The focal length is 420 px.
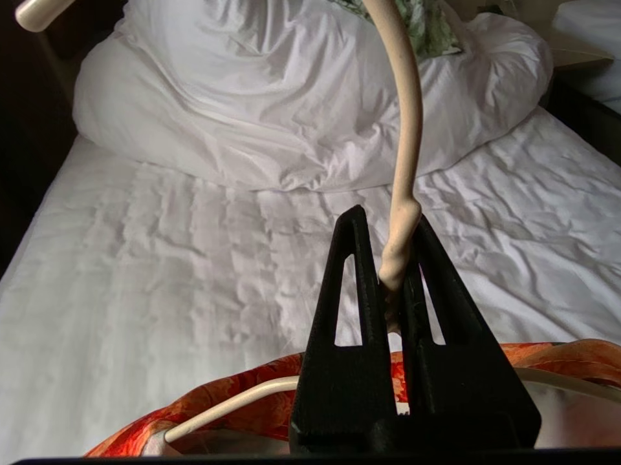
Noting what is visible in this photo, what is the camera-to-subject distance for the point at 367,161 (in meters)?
0.786

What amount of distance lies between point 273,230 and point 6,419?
446 millimetres

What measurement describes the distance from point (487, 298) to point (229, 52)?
0.610 m

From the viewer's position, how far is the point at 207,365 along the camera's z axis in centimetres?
56.0

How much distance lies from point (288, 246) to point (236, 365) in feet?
0.760

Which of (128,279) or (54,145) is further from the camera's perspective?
(54,145)

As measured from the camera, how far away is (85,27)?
4.409ft

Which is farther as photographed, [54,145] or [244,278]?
[54,145]

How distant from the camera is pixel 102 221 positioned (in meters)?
0.838

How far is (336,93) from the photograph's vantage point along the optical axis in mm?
756

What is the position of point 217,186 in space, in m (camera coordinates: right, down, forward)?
(-0.192, -0.094, 0.885)

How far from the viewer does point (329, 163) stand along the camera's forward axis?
0.800 meters

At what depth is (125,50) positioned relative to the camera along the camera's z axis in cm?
97.4

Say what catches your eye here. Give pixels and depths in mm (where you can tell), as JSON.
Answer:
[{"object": "pillow", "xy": [290, 97], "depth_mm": 775}, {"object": "hanger", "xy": [411, 129]}]

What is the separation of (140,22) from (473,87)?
28.62 inches

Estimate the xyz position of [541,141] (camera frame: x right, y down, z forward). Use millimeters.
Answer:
(486, -192, 843)

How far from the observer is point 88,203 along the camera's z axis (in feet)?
2.941
